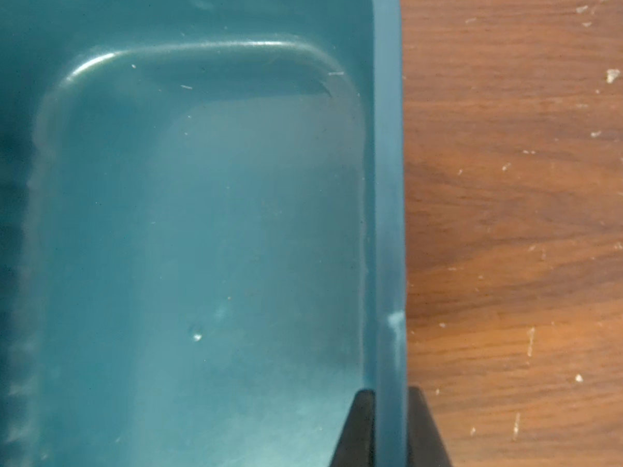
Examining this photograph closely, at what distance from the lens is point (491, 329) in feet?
0.423

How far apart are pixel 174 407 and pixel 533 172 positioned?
16.0 centimetres

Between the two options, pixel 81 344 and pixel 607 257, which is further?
pixel 81 344

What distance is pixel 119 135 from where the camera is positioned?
14.7 centimetres

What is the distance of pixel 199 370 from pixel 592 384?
14.8cm

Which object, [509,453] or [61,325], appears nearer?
[509,453]

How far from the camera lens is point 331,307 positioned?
128 mm

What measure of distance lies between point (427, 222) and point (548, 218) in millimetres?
49

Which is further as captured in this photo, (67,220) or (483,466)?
(67,220)

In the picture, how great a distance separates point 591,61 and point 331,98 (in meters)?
0.112

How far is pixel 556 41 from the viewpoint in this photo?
0.129m

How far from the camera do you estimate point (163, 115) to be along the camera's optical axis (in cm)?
14.4

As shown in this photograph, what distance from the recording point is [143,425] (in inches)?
5.55

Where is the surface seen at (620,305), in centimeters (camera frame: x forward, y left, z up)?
(12.1, -12.2, -2.7)

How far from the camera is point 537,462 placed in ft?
0.409

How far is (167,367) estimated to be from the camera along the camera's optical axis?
14.0 centimetres

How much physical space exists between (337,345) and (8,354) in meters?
0.116

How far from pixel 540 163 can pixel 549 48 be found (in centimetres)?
4.8

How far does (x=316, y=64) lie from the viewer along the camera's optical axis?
5.23 inches

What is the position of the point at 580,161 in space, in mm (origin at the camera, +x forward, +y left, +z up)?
(125, -111, 28)

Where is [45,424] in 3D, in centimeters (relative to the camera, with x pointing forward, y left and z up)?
(14.8, 9.2, -6.2)
